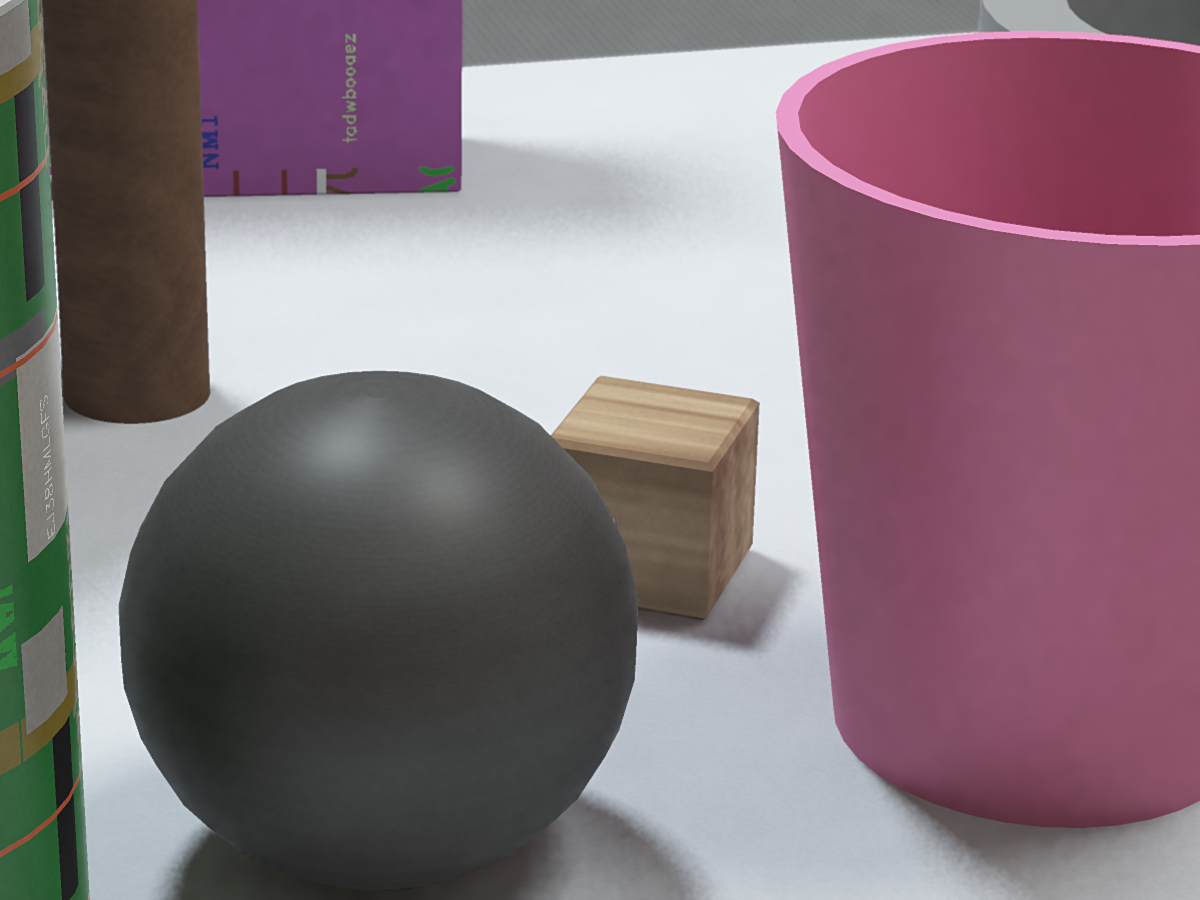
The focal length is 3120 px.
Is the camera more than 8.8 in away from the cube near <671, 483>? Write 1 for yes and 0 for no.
1

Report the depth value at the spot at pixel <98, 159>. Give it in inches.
20.3

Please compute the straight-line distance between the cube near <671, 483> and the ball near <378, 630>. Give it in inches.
4.2

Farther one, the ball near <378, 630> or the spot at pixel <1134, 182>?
spot at pixel <1134, 182>

